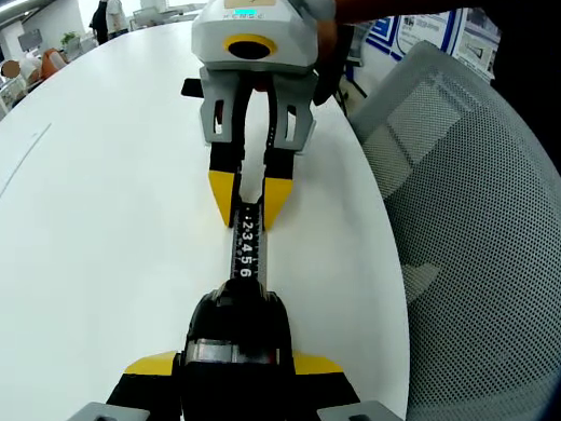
(1) Let me know the depth of the surface at [113, 240]. Use cm.
Solution: 17.0
(2) Let me know the depth of the surface at [370, 372]. Use cm.
Solution: 13.9
(3) Let me know the depth of the surface at [372, 138]. Use cm.
Solution: 33.6
(4) Let me know the depth of the surface at [380, 303]. Use cm.
Solution: 17.4
